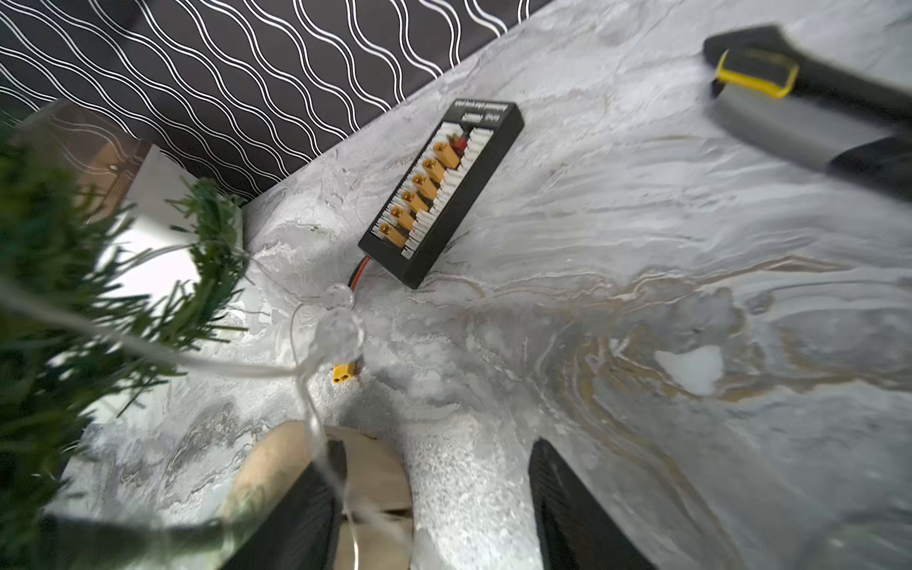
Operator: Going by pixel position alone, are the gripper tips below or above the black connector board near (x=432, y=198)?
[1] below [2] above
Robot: 1
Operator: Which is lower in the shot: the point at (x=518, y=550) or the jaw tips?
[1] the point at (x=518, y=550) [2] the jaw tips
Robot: 1
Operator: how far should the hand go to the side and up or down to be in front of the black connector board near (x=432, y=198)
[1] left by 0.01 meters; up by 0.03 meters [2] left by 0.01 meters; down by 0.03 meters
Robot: 1
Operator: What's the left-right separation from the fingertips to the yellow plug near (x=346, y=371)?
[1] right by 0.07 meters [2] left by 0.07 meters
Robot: 2
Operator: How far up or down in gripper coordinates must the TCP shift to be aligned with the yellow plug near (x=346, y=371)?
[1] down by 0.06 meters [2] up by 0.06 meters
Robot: 1
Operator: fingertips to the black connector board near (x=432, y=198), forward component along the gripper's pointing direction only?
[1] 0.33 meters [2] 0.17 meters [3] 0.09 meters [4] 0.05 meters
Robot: 2
